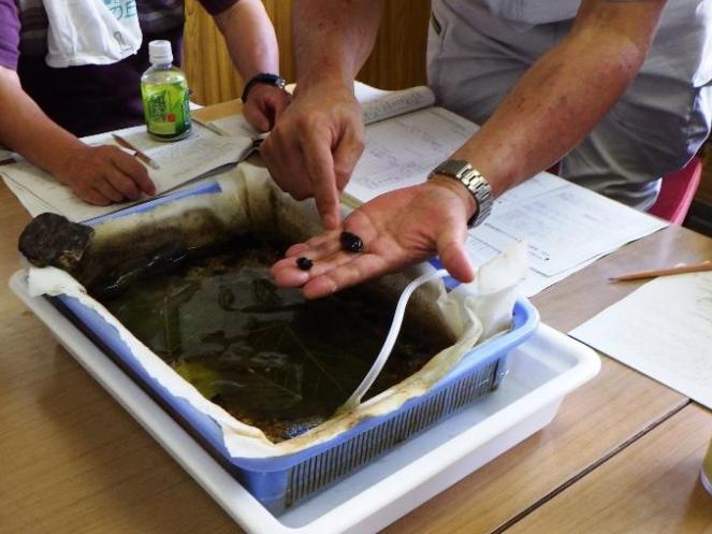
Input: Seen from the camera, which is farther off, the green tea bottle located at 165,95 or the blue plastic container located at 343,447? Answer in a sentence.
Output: Of the green tea bottle located at 165,95 and the blue plastic container located at 343,447, the one with the larger depth is the green tea bottle.
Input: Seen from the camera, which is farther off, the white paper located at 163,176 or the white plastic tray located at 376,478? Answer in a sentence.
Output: Of the white paper located at 163,176 and the white plastic tray located at 376,478, the one with the larger depth is the white paper.
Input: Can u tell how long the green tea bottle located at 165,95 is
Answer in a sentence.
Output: The estimate for the length of the green tea bottle located at 165,95 is 14 centimeters.
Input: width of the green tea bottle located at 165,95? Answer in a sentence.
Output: In reality, the green tea bottle located at 165,95 is 7 centimeters wide.
